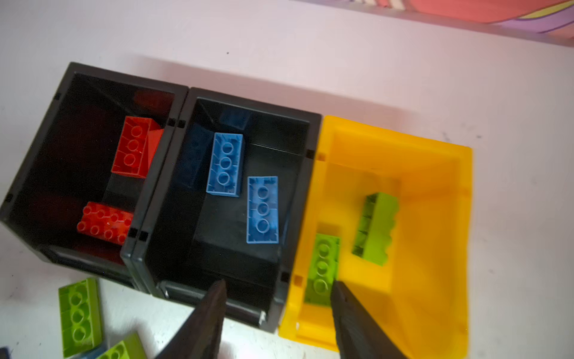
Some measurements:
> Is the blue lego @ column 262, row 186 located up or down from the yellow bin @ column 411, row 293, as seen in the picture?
up
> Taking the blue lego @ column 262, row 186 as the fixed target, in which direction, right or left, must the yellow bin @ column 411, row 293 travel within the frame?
left
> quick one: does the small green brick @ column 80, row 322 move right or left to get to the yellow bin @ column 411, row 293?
right
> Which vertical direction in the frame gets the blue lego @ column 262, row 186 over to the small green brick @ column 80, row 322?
down
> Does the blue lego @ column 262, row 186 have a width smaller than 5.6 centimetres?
yes
